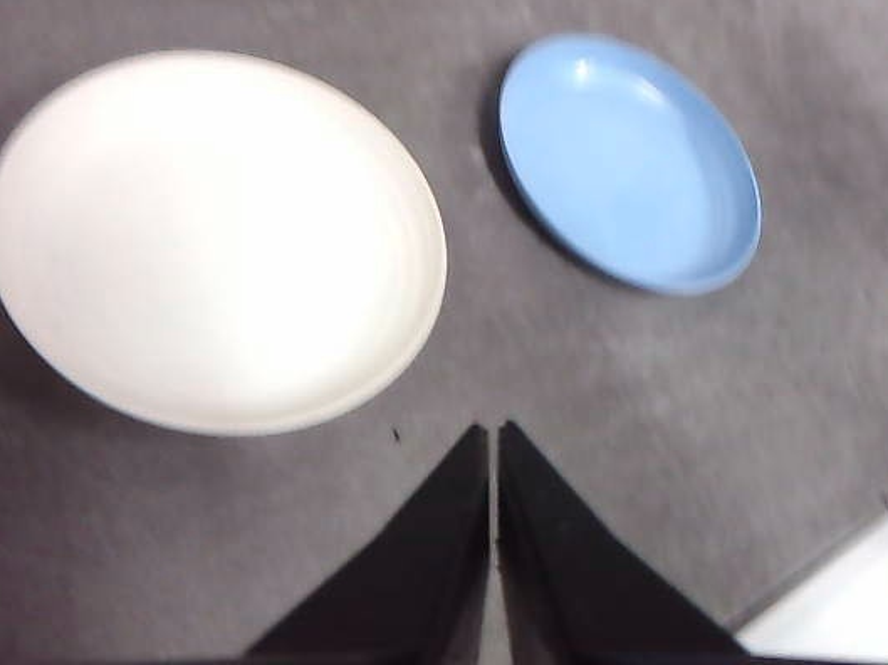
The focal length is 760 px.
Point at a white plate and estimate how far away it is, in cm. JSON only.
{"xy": [215, 237], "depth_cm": 37.0}
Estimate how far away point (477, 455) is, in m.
0.11
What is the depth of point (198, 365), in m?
0.34
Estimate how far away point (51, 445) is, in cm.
30.1
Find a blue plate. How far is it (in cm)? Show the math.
Pixel: (625, 160)
Endpoints: (519, 54), (738, 274)
Size in pixels = sqrt((738 - 519)^2 + (274 - 54)^2) = 310 px
True size: about 20.2 cm
Depth = focal length * true size / size in pixels = 760 * 20.2 / 310 = 49.5 cm
